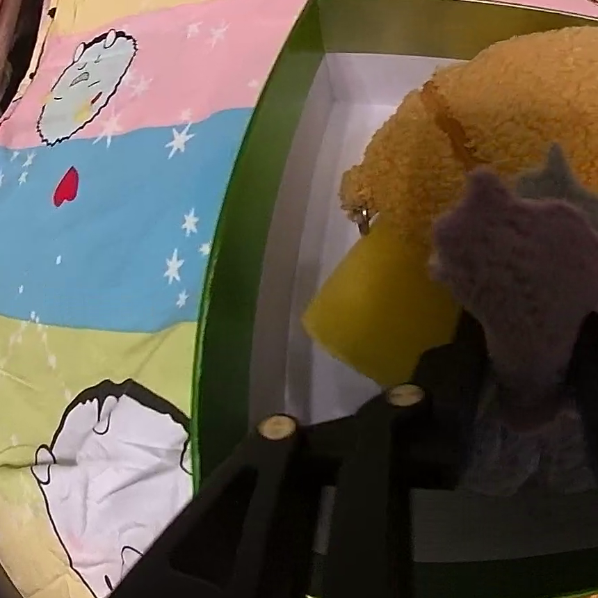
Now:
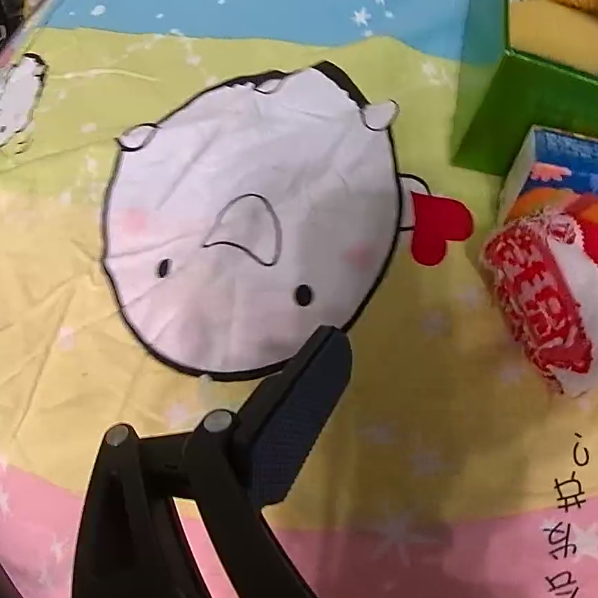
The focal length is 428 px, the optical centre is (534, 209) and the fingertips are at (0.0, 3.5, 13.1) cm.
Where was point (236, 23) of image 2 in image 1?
[71, 303]
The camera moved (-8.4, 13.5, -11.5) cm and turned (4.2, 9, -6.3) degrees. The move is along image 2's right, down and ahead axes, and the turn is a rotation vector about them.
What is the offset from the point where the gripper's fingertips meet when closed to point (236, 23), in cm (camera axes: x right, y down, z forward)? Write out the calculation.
Same point in image 1: (71, 303)
Lens distortion: too large to triangulate
Estimated depth ≈ 18.7 cm
Right of the camera ≈ -17.4 cm
Down from the camera ≈ -10.8 cm
Offset = (right, down, depth) - fingertips = (-17.4, -10.8, 18.7) - (0.0, 3.5, 13.1) = (-17.4, -14.3, 5.6) cm
Would the fingertips close on that exact spot? no
